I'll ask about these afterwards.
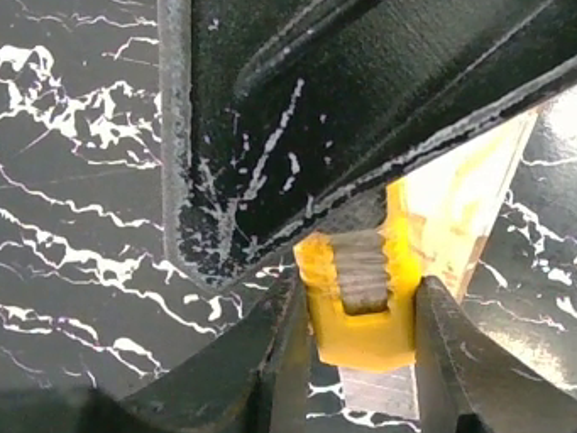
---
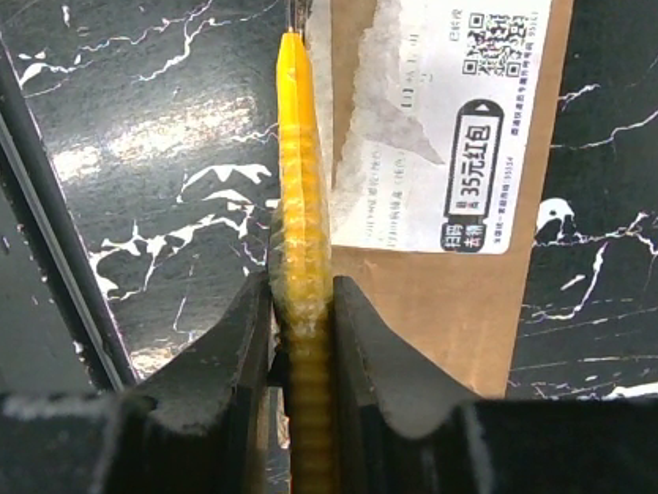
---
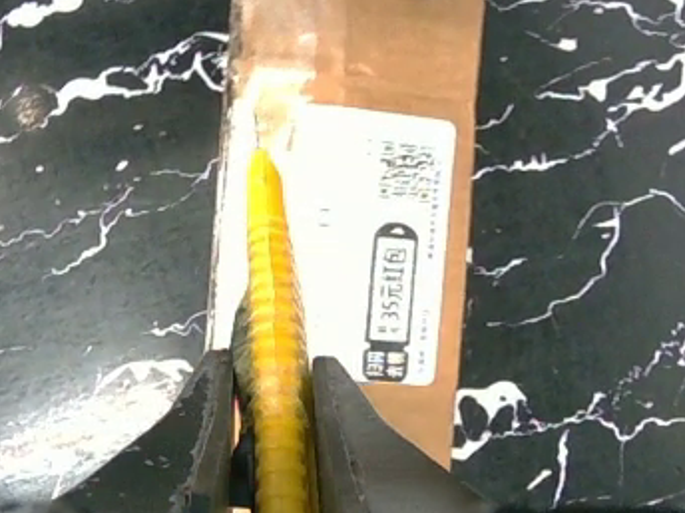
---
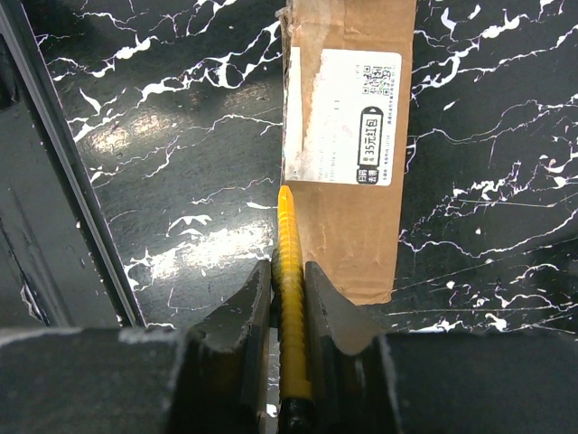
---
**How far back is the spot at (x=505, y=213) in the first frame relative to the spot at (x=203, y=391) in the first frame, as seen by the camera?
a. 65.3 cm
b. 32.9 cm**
b. 32.9 cm

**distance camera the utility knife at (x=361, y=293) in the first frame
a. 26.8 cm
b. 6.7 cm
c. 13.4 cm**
c. 13.4 cm

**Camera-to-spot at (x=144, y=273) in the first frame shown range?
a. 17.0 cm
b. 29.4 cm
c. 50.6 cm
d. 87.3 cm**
c. 50.6 cm

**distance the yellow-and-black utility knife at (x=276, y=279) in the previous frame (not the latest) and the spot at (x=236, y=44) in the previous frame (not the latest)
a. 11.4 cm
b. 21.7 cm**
a. 11.4 cm

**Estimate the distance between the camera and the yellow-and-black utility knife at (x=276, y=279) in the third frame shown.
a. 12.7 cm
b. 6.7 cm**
a. 12.7 cm

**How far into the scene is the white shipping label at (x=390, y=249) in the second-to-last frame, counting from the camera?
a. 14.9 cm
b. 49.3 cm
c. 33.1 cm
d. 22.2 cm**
d. 22.2 cm

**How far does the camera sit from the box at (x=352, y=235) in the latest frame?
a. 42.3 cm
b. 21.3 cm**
b. 21.3 cm

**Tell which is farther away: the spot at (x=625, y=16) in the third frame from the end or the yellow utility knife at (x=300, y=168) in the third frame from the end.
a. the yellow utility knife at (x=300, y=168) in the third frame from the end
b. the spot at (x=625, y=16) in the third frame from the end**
b. the spot at (x=625, y=16) in the third frame from the end

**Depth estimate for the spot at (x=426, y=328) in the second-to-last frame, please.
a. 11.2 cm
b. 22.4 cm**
b. 22.4 cm

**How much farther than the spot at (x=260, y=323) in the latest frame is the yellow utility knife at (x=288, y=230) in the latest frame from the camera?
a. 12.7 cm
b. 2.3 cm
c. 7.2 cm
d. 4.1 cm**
c. 7.2 cm

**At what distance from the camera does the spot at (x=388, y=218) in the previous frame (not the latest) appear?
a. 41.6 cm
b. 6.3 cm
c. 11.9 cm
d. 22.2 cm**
d. 22.2 cm

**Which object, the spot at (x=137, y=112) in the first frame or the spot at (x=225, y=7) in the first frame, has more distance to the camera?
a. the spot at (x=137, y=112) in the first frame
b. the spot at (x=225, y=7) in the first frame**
a. the spot at (x=137, y=112) in the first frame

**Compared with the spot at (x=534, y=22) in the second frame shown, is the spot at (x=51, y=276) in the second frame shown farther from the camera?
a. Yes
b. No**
a. Yes

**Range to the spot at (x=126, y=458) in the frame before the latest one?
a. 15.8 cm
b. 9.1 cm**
b. 9.1 cm

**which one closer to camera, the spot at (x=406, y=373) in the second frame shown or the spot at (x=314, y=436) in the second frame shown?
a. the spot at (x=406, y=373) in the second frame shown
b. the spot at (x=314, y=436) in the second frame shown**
a. the spot at (x=406, y=373) in the second frame shown

